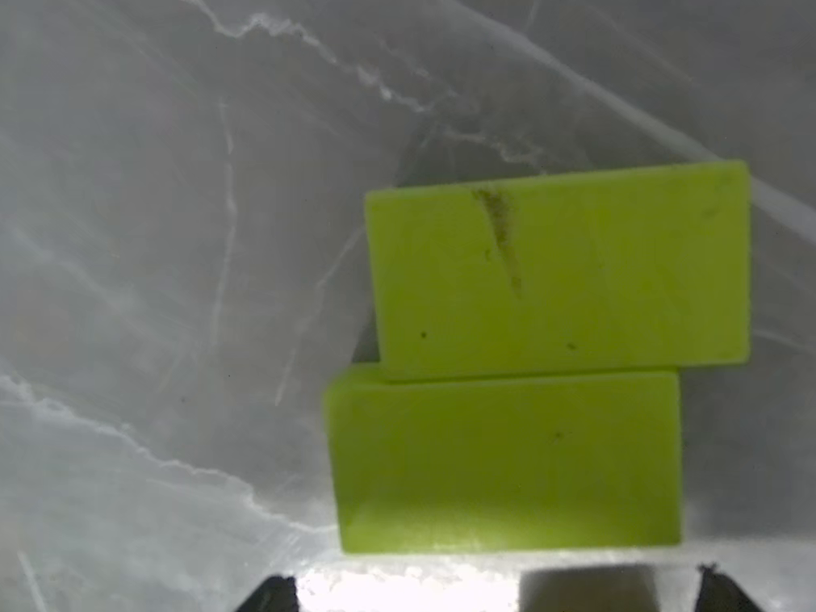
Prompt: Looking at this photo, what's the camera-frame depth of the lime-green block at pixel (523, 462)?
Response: 4 in

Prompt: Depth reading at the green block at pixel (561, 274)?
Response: 3 in

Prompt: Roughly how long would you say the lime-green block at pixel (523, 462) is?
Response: 2 in

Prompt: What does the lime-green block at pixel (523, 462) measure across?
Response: 1 in

